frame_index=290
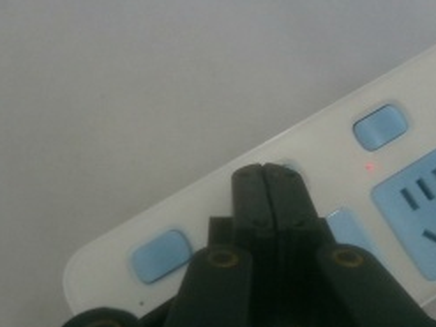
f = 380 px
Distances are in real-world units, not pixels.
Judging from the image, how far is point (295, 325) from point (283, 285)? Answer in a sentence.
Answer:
That's roughly 0.4 inches.
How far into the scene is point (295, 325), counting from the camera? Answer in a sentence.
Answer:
I'd say 3.2 inches.
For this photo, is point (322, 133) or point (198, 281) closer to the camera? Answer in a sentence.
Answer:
Point (198, 281) is closer.
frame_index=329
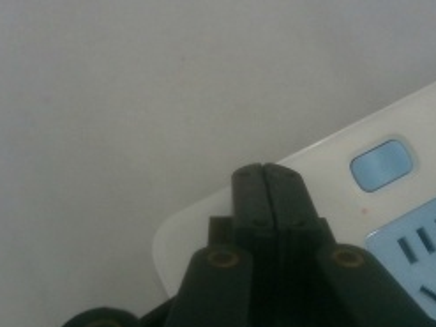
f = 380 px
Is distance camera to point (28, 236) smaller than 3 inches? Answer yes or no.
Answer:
No.
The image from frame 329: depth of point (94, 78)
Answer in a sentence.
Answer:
It's 6.0 inches away.
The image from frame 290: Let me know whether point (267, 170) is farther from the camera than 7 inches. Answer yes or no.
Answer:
No.
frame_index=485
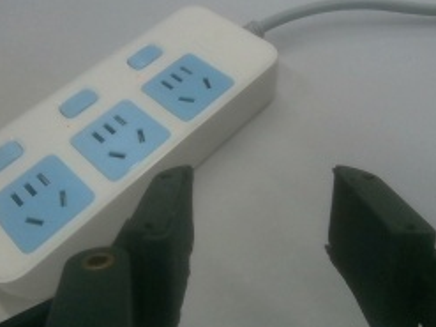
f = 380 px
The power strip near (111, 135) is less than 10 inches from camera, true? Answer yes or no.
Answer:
Yes.
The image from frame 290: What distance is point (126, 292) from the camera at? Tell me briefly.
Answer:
Around 4.6 inches.
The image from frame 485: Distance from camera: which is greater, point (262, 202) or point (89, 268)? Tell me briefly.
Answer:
point (262, 202)
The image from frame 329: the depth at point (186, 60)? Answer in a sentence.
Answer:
Point (186, 60) sits about 6.0 inches away.
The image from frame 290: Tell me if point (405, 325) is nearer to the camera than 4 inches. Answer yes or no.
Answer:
Yes.
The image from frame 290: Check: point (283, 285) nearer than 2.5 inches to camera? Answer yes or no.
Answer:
No.
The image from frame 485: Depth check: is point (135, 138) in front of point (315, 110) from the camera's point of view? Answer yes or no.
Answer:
Yes.
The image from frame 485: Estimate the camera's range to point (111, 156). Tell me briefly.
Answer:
Around 6.6 inches.
